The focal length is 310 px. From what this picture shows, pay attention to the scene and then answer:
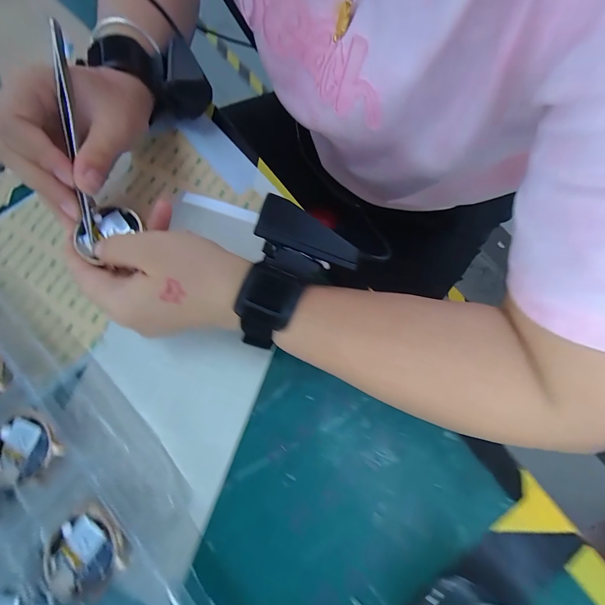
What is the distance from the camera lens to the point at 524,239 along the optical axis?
0.16m

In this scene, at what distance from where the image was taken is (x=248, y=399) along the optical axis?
0.23 meters

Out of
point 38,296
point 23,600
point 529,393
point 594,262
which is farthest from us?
point 38,296

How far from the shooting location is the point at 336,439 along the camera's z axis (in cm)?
21.8

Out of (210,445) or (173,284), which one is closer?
(173,284)

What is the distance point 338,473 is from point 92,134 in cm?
27.8

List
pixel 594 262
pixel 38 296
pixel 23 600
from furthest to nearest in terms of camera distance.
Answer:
pixel 38 296 > pixel 23 600 > pixel 594 262

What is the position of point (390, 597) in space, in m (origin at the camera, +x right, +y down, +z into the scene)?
(0.054, 0.182, 0.192)

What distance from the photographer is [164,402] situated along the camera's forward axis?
0.23m

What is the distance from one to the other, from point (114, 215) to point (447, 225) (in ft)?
1.21

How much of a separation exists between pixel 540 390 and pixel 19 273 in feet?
1.25

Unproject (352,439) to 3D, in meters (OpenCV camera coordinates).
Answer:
(0.035, 0.096, 0.217)

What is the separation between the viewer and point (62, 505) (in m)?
0.19

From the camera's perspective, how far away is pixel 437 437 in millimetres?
214

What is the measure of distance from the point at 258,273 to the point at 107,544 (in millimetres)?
181

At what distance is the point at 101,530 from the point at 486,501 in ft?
0.78

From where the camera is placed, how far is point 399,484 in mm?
209

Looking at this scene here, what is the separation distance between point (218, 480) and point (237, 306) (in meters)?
0.13

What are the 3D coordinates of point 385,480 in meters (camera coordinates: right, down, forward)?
(0.056, 0.120, 0.210)

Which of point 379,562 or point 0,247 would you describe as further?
point 0,247

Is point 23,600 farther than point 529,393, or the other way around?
point 23,600

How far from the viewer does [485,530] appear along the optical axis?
0.20 metres

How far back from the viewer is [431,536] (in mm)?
199
